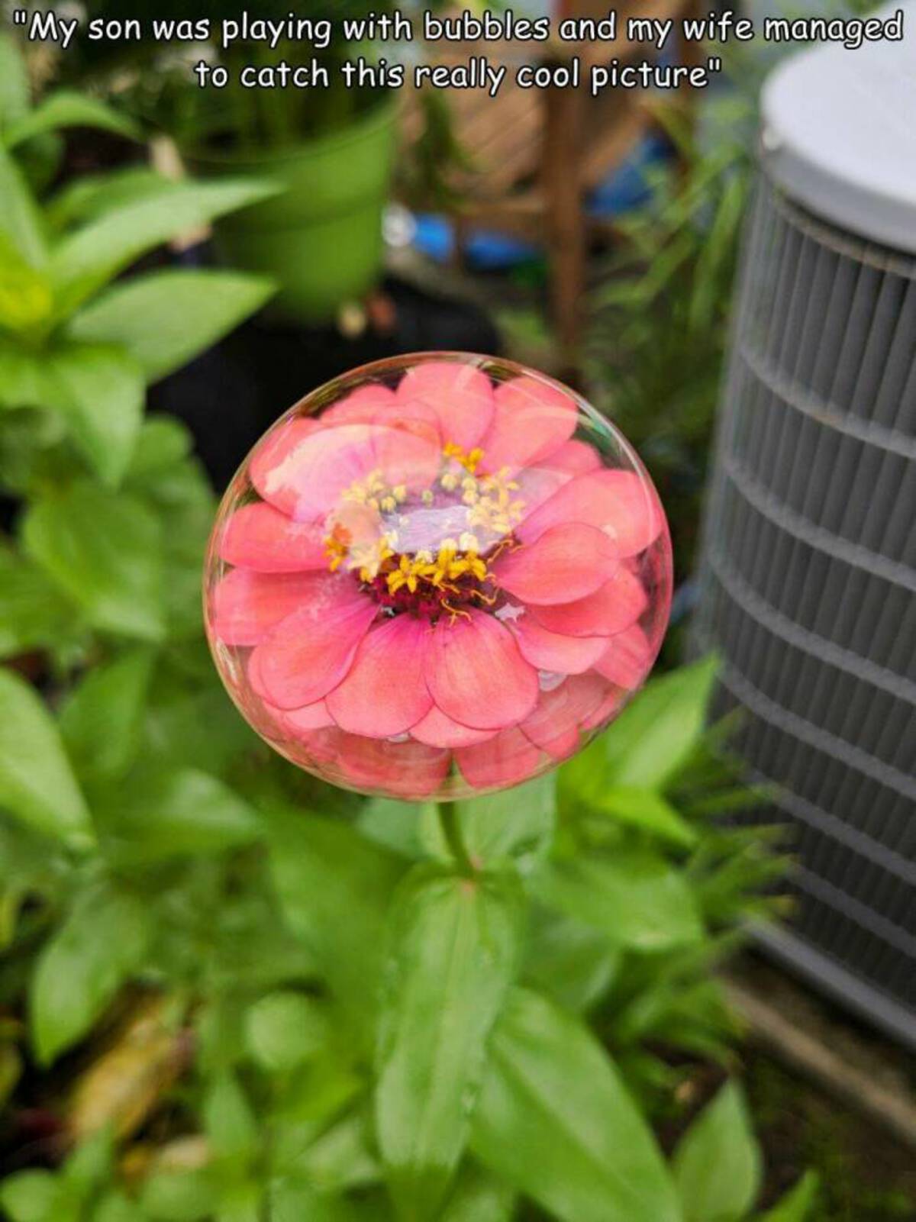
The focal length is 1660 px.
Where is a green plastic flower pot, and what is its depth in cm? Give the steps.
Location: (313, 217)
Edges: (269, 312), (386, 101)
Size in the image = sqrt((386 - 269)^2 + (312 - 101)^2) = 241 px
Real size ≈ 17.2 cm
Depth = focal length * real size / size in the image = 1660 * 17.2 / 241 = 118.5 cm
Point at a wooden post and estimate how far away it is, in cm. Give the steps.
Location: (565, 217)
Edges: (562, 89), (572, 370)
Size in the image = sqrt((572 - 562)^2 + (370 - 89)^2) = 281 px
Real size ≈ 23.8 cm
Depth = focal length * real size / size in the image = 1660 * 23.8 / 281 = 140.6 cm
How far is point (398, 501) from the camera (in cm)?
57.7
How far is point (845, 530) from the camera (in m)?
0.826
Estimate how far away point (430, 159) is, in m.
1.308
